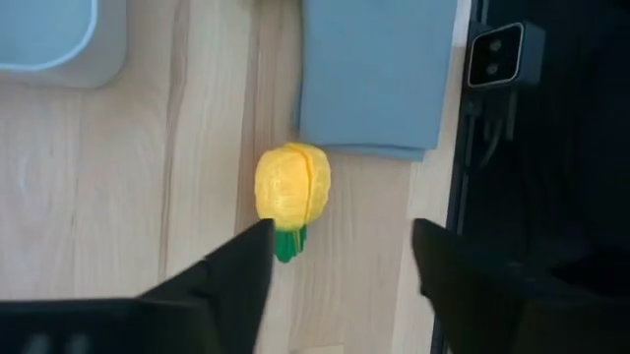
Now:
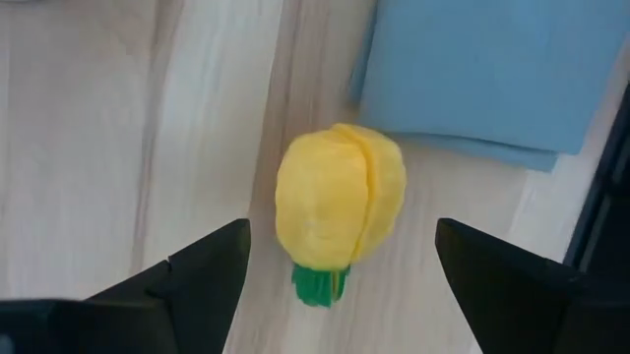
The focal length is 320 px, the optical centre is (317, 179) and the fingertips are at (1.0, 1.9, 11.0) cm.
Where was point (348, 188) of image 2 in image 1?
[297, 177]
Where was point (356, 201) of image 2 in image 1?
[302, 183]
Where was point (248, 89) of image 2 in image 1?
[229, 128]
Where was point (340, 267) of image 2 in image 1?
[299, 226]
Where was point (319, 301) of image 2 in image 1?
[289, 254]
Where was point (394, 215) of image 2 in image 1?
[326, 191]
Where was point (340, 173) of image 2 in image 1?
[291, 169]
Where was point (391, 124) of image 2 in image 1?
[320, 138]
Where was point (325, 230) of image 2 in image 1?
[286, 202]
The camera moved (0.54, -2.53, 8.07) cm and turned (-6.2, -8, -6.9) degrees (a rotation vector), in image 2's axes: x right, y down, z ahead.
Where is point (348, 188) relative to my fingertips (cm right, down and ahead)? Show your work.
Match in image 1: (297, 177)
Lens distortion: small
With the camera's turn undone = (297, 177) rotated by (6.2, 8, 6.9) degrees = (344, 143)
Parallax in y = 143 - 188 = -45 px
Pixels from centre = 143 - 179 = -36 px
Depth = (focal length * move down - pixels from centre * move ahead) / parallax = (320 * (-2.53) - (-36) * 8.07) / (-45) = (-809.6 - (-290.52)) / (-45) = -519.08 / (-45) = 11.5 cm
Right of the camera = (x - centre x) * depth / focal length = (348 - 317) * 11.5 / 320 = 1.1 cm
Down from the camera = (y - centre y) * depth / focal length = (188 - 179) * 11.5 / 320 = 0.3 cm
Offset = (right, down, depth) - fingertips = (1.1, 0.3, 11.5) - (1.0, 1.9, 11.0) = (0.1, -1.6, 0.5) cm
Between the fingers? maybe
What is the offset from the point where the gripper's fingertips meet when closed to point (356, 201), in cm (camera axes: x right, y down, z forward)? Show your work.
Match in image 1: (302, 183)
Lens distortion: small
With the camera's turn undone = (302, 183) rotated by (6.2, 8, 6.9) degrees = (348, 149)
Parallax in y = 149 - 201 = -52 px
Pixels from centre = 149 - 179 = -30 px
Depth = (focal length * move down - pixels from centre * move ahead) / parallax = (320 * (-2.53) - (-30) * 8.07) / (-52) = (-809.6 - (-242.1)) / (-52) = -567.5 / (-52) = 10.9 cm
Right of the camera = (x - centre x) * depth / focal length = (356 - 317) * 10.9 / 320 = 1.3 cm
Down from the camera = (y - centre y) * depth / focal length = (201 - 179) * 10.9 / 320 = 0.7 cm
Offset = (right, down, depth) - fingertips = (1.3, 0.7, 10.9) - (1.0, 1.9, 11.0) = (0.3, -1.2, -0.1) cm
Between the fingers? maybe
